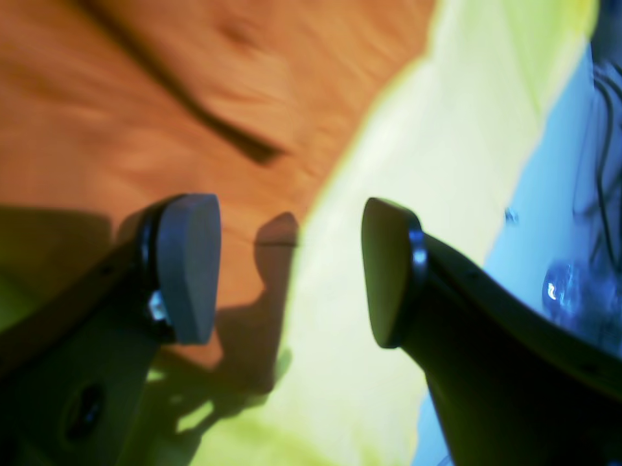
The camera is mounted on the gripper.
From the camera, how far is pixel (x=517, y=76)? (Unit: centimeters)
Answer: 30.7
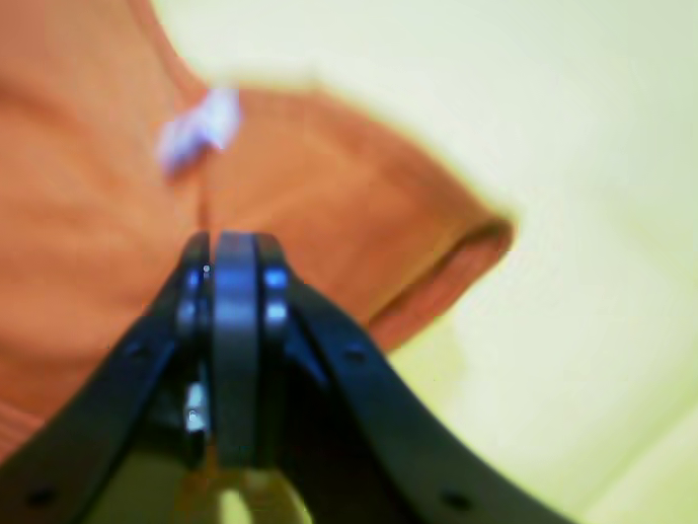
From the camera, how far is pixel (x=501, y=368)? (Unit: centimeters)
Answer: 17.9
